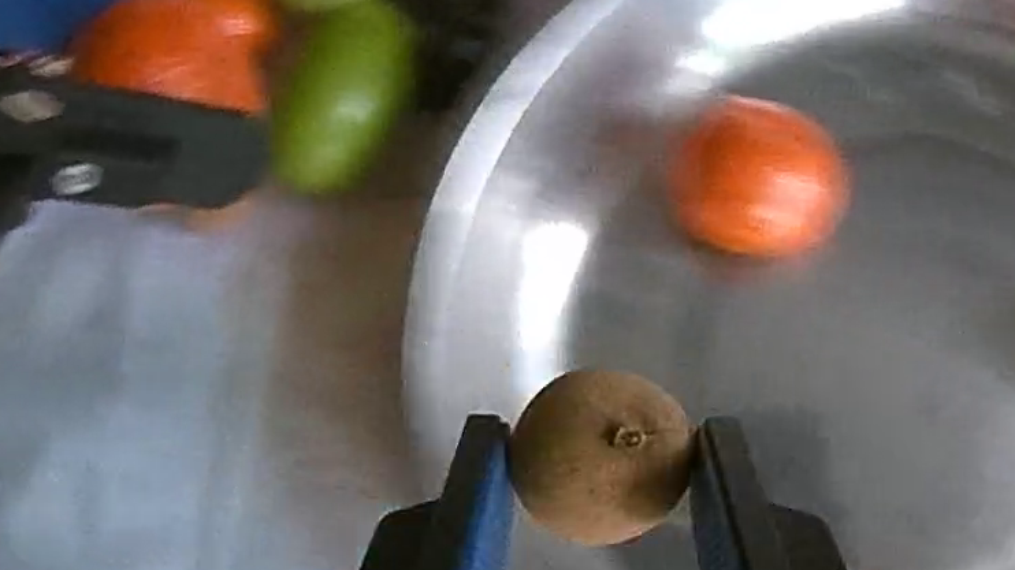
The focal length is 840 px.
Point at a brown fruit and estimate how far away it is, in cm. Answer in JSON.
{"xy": [605, 457], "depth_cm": 10.7}
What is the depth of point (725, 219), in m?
0.18
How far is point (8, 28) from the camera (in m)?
0.13
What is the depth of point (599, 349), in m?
0.20
